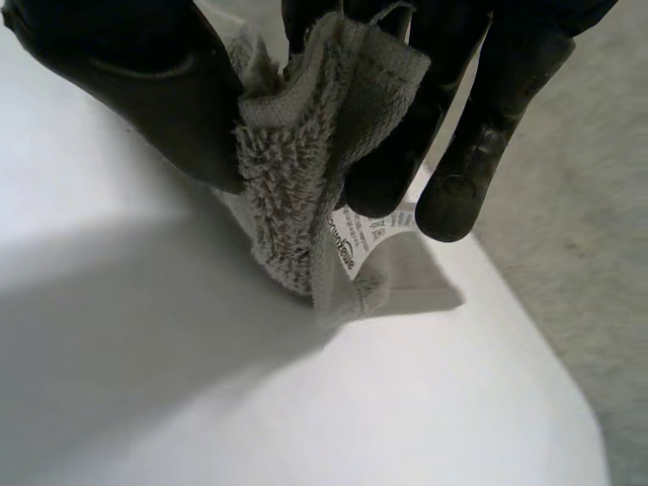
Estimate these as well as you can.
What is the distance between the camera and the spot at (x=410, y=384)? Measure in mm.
281 millimetres

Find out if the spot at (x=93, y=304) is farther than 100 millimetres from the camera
yes

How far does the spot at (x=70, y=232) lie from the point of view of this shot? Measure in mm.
167 millimetres

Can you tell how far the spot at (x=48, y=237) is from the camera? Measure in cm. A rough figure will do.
16 centimetres

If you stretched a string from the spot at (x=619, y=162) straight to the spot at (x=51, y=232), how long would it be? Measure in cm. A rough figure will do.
64 centimetres

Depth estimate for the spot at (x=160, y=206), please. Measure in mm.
210 millimetres

